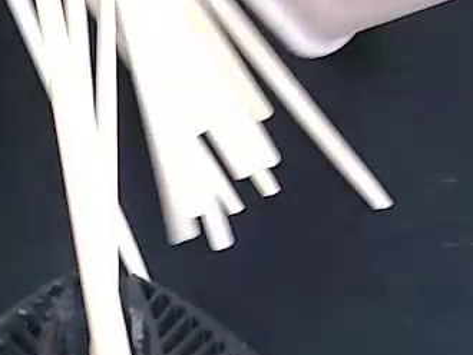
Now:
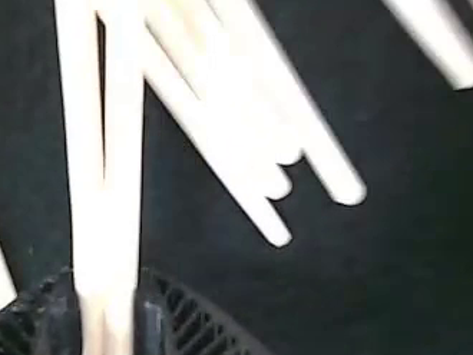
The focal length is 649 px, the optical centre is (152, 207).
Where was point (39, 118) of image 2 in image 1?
[9, 199]
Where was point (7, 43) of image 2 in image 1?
out of view
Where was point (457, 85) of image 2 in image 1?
[231, 211]
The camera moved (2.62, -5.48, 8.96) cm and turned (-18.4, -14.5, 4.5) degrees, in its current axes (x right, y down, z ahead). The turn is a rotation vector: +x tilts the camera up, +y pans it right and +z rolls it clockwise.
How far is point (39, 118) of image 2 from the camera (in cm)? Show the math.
In image 1: (9, 199)
Lens distortion: small
With the camera's turn undone = (9, 199) rotated by (18.4, 14.5, -4.5) degrees = (165, -11)
Parallax in y = -11 - 118 = -129 px
Pixels from centre = -11 - 207 = -218 px
Depth = (focal length * move down - pixels from centre * move ahead) / parallax = (649 * (-5.48) - (-218) * 8.96) / (-129) = (-3556.52 - (-1953.28)) / (-129) = -1603.24 / (-129) = 12.4 cm
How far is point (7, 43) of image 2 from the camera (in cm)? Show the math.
In image 1: out of view, so can't triangulate
Depth by eye ≈ 12.1 cm
